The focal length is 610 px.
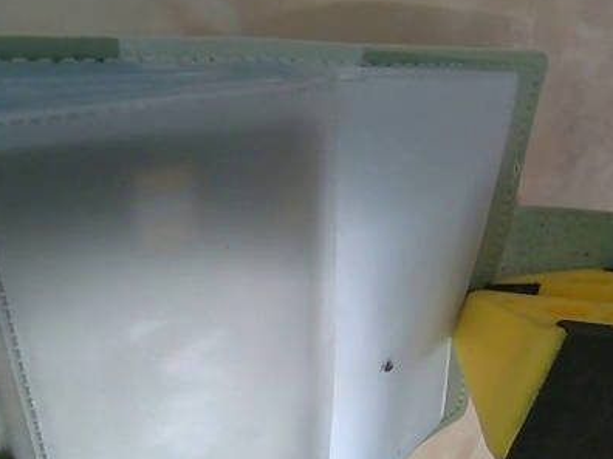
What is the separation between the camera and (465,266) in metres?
0.15

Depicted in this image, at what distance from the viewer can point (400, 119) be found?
0.12 meters

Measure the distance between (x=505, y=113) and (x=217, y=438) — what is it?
0.10m

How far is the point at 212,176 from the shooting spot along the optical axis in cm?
9.4

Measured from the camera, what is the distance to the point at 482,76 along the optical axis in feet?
0.44

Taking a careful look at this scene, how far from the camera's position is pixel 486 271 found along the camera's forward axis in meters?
0.16

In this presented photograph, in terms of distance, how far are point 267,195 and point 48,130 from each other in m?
0.04

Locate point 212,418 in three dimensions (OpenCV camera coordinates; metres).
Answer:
(-0.017, 0.033, 0.106)

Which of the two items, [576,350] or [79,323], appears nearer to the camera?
[79,323]

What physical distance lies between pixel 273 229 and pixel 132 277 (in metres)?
0.03

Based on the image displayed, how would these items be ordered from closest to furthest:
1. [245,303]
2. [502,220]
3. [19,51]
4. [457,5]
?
1. [19,51]
2. [245,303]
3. [457,5]
4. [502,220]

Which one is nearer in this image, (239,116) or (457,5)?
(239,116)

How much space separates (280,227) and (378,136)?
28 millimetres

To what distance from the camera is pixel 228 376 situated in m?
0.10

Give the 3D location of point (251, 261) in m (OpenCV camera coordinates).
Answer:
(-0.009, 0.006, 0.102)

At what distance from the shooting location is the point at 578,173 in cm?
18.5

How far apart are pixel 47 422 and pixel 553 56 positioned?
5.66 inches

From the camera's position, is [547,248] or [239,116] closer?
[239,116]

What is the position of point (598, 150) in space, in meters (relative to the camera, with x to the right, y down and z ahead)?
(0.090, -0.024, 0.188)

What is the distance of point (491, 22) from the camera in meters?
0.14

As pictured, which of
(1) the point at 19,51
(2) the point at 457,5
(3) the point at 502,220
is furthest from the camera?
(3) the point at 502,220

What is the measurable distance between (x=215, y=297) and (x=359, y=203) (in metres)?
0.04

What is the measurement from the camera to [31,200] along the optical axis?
0.260 ft
